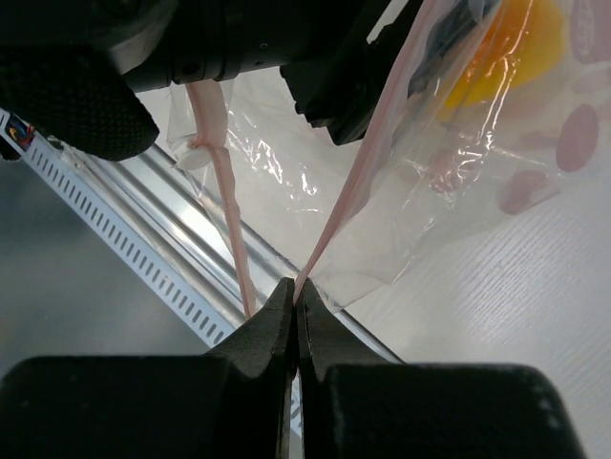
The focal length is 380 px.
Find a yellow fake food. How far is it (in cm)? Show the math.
Location: (522, 45)
Edges: (482, 43), (539, 76)
Size in pixels = √((539 - 482)² + (76 - 43)²) = 66 px
Physical size ≈ 4.7 cm
Distance from the camera = focal length · physical size / size in pixels = 380 · 4.7 / 66 = 27.1 cm
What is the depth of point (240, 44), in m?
0.126
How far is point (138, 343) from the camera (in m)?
0.432
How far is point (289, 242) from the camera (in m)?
0.351
